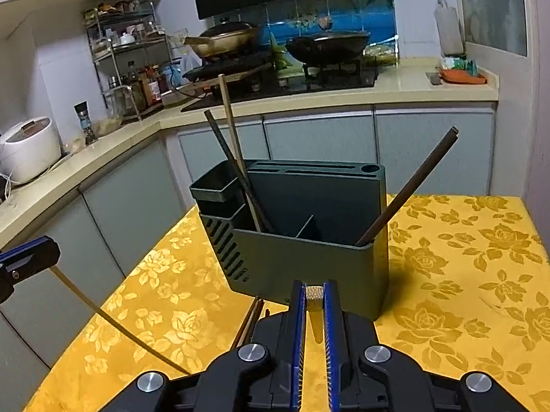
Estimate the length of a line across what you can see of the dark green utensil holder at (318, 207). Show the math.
True size ≈ 16.3 cm
Opposite edges: (287, 298), (290, 161)
Size in the image = √((290 - 287)² + (298 - 161)²) = 137 px
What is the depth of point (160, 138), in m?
1.152
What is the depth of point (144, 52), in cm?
134.4
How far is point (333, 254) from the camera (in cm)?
31.0
